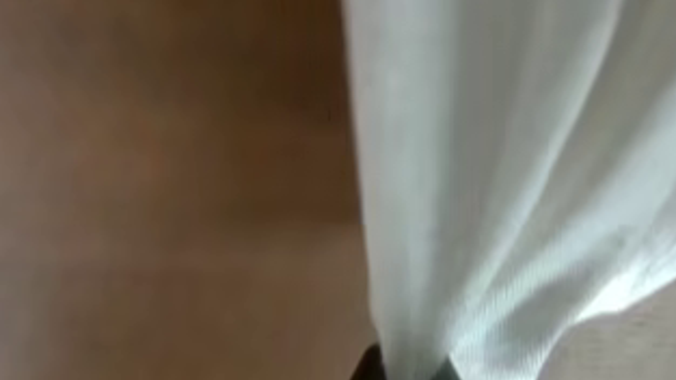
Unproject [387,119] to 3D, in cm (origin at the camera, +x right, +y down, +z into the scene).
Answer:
(1.3, -1.8, 17.4)

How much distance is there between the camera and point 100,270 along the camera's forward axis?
0.195 m

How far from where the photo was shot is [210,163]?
0.584 ft

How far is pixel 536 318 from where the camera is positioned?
203 millimetres

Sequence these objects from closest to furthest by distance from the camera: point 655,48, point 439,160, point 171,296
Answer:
1. point 655,48
2. point 439,160
3. point 171,296

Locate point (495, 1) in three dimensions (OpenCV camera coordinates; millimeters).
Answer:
(36, -43, 153)

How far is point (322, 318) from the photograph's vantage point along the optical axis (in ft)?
0.670

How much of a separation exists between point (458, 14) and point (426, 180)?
4.6cm

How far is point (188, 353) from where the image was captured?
0.689 feet

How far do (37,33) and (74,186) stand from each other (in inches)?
1.56

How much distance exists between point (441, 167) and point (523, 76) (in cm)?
3.2

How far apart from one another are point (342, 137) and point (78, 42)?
0.064 meters

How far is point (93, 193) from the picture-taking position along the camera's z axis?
182 millimetres

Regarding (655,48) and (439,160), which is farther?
(439,160)

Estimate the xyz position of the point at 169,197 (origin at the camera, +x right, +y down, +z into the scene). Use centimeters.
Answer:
(-4.2, 0.2, 18.3)

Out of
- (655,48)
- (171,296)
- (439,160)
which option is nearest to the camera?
(655,48)

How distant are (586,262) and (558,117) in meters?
0.048

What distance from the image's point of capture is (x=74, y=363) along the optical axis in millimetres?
212

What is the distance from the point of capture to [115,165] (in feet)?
0.585

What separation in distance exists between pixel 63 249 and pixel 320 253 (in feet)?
0.217

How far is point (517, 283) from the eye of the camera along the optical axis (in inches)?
7.70

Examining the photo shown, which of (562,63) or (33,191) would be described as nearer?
(562,63)

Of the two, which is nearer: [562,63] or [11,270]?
[562,63]
